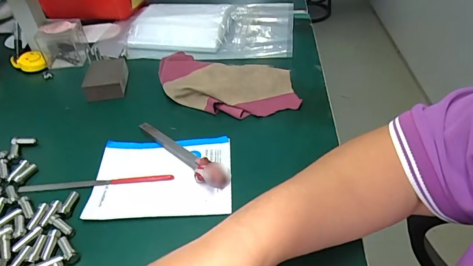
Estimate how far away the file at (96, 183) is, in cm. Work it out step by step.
Edges: (18, 189), (173, 177)
Real span: about 16.0 cm
Span in pixels = sqrt((173 - 18)^2 + (189 - 177)^2) = 155 px
Focal length: about 340 px
Depth = focal length * real span / span in pixels = 340 * 16.0 / 155 = 35.1 cm
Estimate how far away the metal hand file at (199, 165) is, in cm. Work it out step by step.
Edges: (139, 127), (230, 177)
Real span: about 11.2 cm
Span in pixels = sqrt((230 - 139)^2 + (177 - 127)^2) = 104 px
Depth = focal length * real span / span in pixels = 340 * 11.2 / 104 = 36.6 cm
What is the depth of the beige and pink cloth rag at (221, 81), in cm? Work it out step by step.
Edges: (159, 77), (302, 100)
Real span: about 19.0 cm
Span in pixels = sqrt((302 - 159)^2 + (100 - 77)^2) = 145 px
Depth = focal length * real span / span in pixels = 340 * 19.0 / 145 = 44.6 cm
